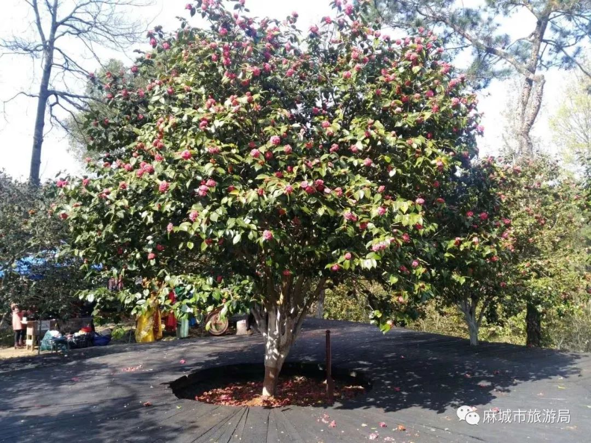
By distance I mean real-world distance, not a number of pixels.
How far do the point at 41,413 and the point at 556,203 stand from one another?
8015 millimetres

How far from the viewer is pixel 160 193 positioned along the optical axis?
12.1 ft

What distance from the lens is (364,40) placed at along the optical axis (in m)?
4.90

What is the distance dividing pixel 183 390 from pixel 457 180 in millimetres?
3856

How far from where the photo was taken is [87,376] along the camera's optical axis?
6004 millimetres

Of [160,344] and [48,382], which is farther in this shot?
[160,344]

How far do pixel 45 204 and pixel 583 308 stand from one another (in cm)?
1040

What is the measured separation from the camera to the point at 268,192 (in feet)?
11.5

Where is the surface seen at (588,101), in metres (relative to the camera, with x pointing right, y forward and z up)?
(10.66, 18.09, 4.37)

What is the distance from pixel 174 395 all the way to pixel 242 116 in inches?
116

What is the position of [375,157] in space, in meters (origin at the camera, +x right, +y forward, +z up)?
(0.70, 4.36, 0.56)

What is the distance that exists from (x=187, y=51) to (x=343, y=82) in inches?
58.1

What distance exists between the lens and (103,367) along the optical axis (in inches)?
254

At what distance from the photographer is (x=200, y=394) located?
228 inches

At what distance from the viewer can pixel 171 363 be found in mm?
6586

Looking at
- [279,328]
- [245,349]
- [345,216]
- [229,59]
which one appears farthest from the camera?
[245,349]

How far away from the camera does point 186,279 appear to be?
4008 millimetres

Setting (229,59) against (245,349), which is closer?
(229,59)

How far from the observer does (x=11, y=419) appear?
437 cm

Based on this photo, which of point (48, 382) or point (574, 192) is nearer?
point (48, 382)

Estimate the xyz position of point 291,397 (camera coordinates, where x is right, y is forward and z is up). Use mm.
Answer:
(-46, 5543, -1960)

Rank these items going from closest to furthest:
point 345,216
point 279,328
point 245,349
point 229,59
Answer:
point 345,216, point 229,59, point 279,328, point 245,349

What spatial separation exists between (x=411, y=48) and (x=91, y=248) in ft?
11.4
